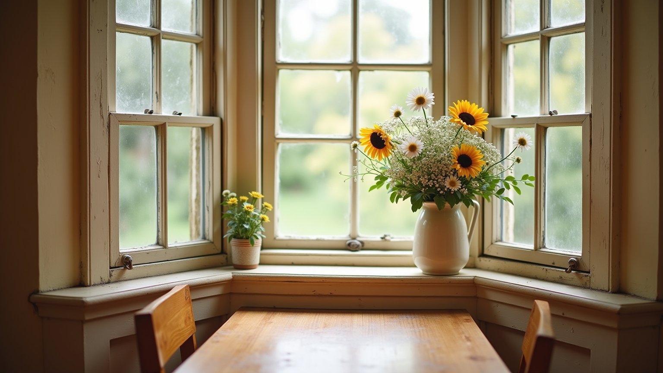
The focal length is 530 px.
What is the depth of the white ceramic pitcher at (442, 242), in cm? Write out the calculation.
Edges: (446, 203), (446, 275)
Actual size ≈ 28.3 cm
Size in pixels = 275 − 203 = 72 px
Distance = focal length × actual size / size in pixels = 530 × 28.3 / 72 = 208.3 cm
